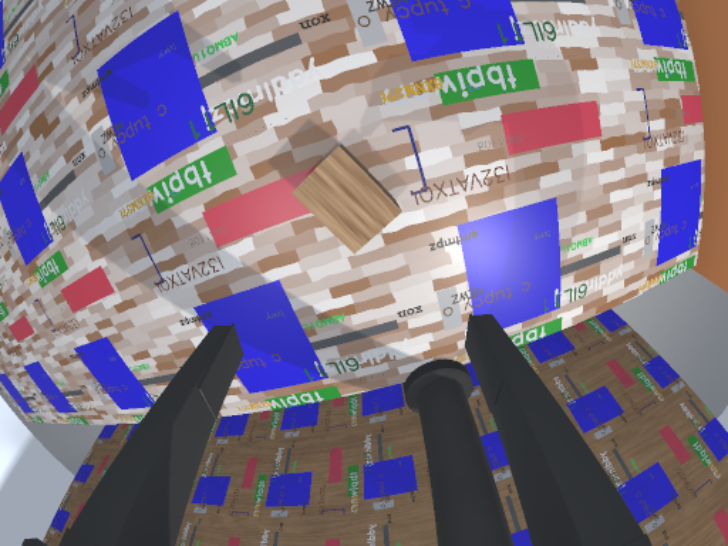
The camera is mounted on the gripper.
Can you tell how far the block at <347, 199> is from the camera?
A) 24.4cm
B) 15.3cm
Answer:
A)
Can you tell how far the point at <306, 124> is from the camera?
A) 15.4cm
B) 44.2cm
C) 9.1cm
D) 26.1cm
Answer:
D)
Can you tell how far the point at <501, 144> is from the camera?
A) 27.0cm
B) 13.5cm
C) 54.0cm
D) 6.7cm
Answer:
A)
Can you tell how far the point at <477, 158> is from the camera?
A) 27.6cm
B) 5.9cm
C) 59.7cm
D) 12.8cm
Answer:
A)
Can you tell how far the point at <306, 113> is from the camera?
A) 45.0cm
B) 25.6cm
Answer:
B)
Can you tell how far the point at <390, 154> is from the camera?
A) 27.4cm
B) 15.7cm
Answer:
A)
depth of the point at <499, 181>
A) 49.5cm
B) 28.5cm
Answer:
B)
Range to the point at <37, 171>?
A) 37.1cm
B) 55.1cm
C) 81.9cm
D) 25.0cm
Answer:
D)
